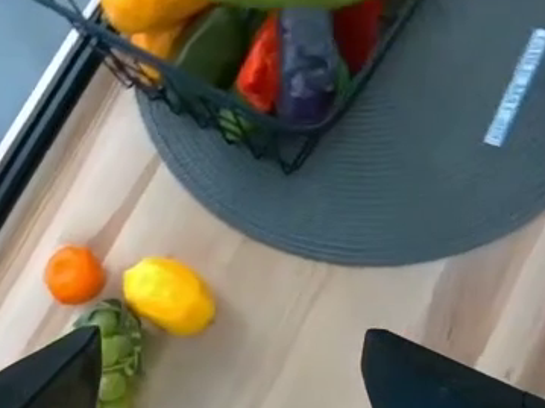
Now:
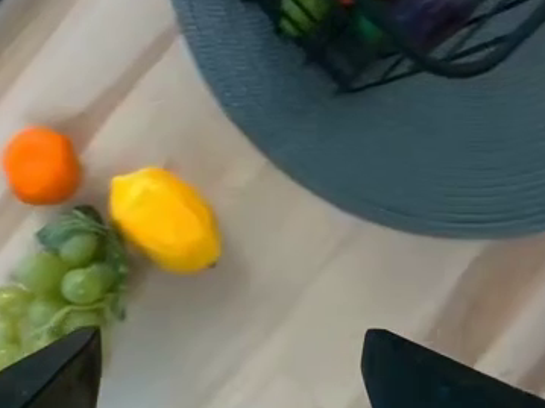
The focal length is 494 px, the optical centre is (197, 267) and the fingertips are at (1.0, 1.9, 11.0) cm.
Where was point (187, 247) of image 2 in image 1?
[185, 310]
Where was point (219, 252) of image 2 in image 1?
[213, 311]
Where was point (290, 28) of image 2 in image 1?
[233, 137]
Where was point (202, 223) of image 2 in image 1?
[194, 289]
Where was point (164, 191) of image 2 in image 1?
[160, 270]
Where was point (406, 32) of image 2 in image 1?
[294, 116]
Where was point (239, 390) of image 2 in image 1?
out of view
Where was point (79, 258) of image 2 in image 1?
[102, 332]
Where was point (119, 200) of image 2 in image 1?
[129, 285]
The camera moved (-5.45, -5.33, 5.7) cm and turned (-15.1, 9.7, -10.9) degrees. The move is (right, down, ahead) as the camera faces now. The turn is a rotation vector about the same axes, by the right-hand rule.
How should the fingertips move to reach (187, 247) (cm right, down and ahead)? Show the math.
Same point in image 1: (185, 310)
Lens distortion: small
Corrected for the turn = (185, 310) rotated by (15.1, -9.7, 10.9) degrees = (104, 167)
Shift in x = 104 - 187 = -83 px
Pixels from centre = 104 - 197 = -93 px
Depth = (focal length * move right - pixels from centre * move ahead) / shift = (494 * (-5.45) - (-93) * 5.7) / (-83) = (-2692.3 - (-530.1)) / (-83) = -2162.2 / (-83) = 26.1 cm
Right of the camera = (x - centre x) * depth / focal length = (187 - 197) * 26.1 / 494 = -0.5 cm
Down from the camera = (y - centre y) * depth / focal length = (247 - 267) * 26.1 / 494 = -1.1 cm
Offset = (right, down, depth) - fingertips = (-0.5, -1.1, 26.1) - (1.0, 1.9, 11.0) = (-1.5, -3.0, 15.1) cm
Is that point where the fingertips would close? no
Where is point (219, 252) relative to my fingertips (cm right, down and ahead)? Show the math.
Same point in image 1: (213, 311)
Lens distortion: small
Corrected for the turn = (213, 311) rotated by (15.1, -9.7, 10.9) degrees = (132, 174)
Shift in x = 132 - 219 = -87 px
Pixels from centre = 132 - 197 = -65 px
Depth = (focal length * move right - pixels from centre * move ahead) / shift = (494 * (-5.45) - (-65) * 5.7) / (-87) = (-2692.3 - (-370.5)) / (-87) = -2321.8 / (-87) = 26.7 cm
Right of the camera = (x - centre x) * depth / focal length = (219 - 197) * 26.7 / 494 = 1.2 cm
Down from the camera = (y - centre y) * depth / focal length = (252 - 267) * 26.7 / 494 = -0.8 cm
Offset = (right, down, depth) - fingertips = (1.2, -0.8, 26.7) - (1.0, 1.9, 11.0) = (0.2, -2.7, 15.7) cm
Is that point where the fingertips would close? no
